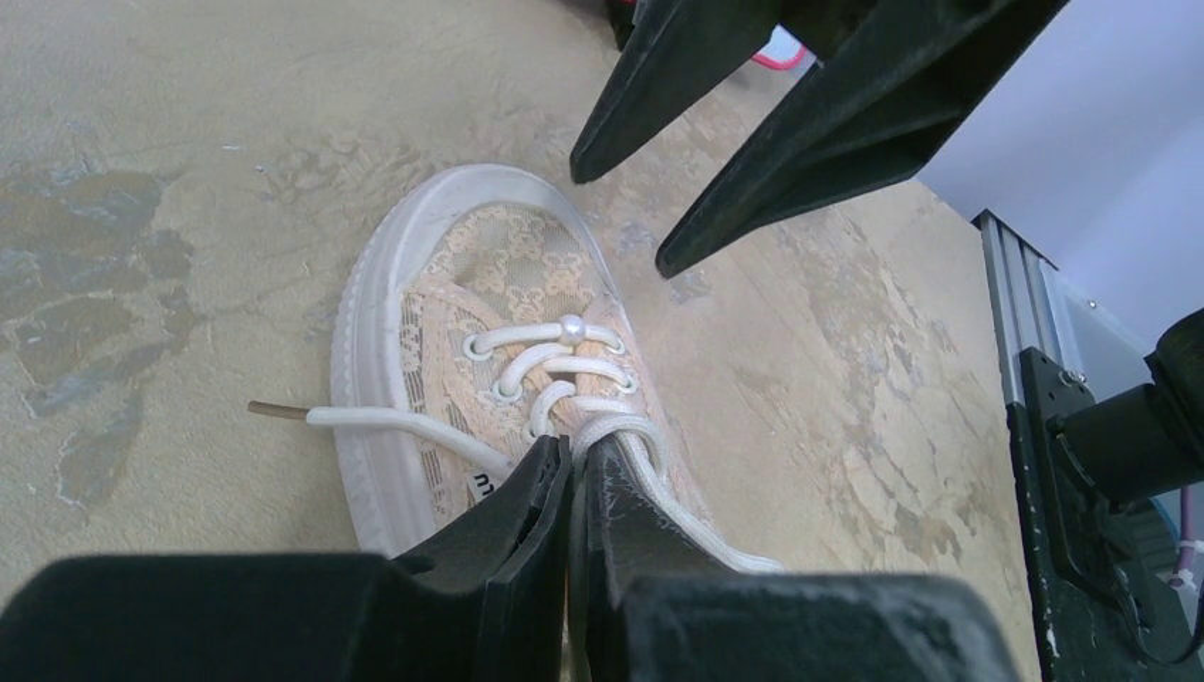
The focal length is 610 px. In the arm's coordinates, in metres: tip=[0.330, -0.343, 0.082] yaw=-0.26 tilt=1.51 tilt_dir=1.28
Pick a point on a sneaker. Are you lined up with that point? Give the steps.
Sneaker: pixel (487, 361)
Going straight down, the gripper lands at: (490, 545)
Offset right in the picture ~ -0.021 m
Offset up in the picture ~ 0.033 m
Picture right, in the arm's axes = (cos(yaw), sin(yaw)) = (cos(-0.26), sin(-0.26)) = (0.966, -0.257)
Picture up, in the arm's axes = (-sin(yaw), cos(yaw)) = (0.257, 0.966)
Move = offset right * picture right + offset up * picture up = -0.021 * (0.966, -0.257) + 0.033 * (0.257, 0.966) = (-0.012, 0.037) m
New position = tip + move = (0.330, -0.343) + (-0.012, 0.037) = (0.318, -0.306) m
Distance to move = sqrt((-0.012)**2 + 0.037**2) = 0.039 m
Lined up (within 0.02 m)? 0.039 >= 0.02, so no
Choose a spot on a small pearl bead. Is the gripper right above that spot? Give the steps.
Small pearl bead: pixel (570, 323)
Going straight down, the gripper lands at: (490, 545)
Offset right in the picture ~ 0.000 m
Offset up in the picture ~ 0.049 m
Picture right, in the arm's axes = (cos(yaw), sin(yaw)) = (cos(-0.26), sin(-0.26)) = (0.966, -0.257)
Picture up, in the arm's axes = (-sin(yaw), cos(yaw)) = (0.257, 0.966)
Move = offset right * picture right + offset up * picture up = 0.000 * (0.966, -0.257) + 0.049 * (0.257, 0.966) = (0.013, 0.047) m
New position = tip + move = (0.330, -0.343) + (0.013, 0.047) = (0.343, -0.296) m
Distance to move = sqrt(0.013**2 + 0.047**2) = 0.049 m
Lined up (within 0.02 m)? 0.049 >= 0.02, so no
